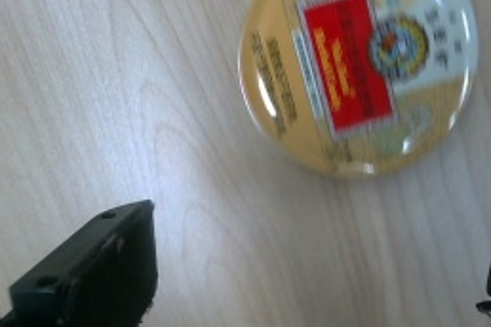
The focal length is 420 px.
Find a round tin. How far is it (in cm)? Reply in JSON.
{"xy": [358, 48], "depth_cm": 11.8}
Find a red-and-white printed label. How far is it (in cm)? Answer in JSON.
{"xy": [339, 18], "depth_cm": 11.6}
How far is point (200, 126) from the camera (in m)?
0.144
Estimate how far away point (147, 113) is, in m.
0.143
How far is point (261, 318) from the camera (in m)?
0.160
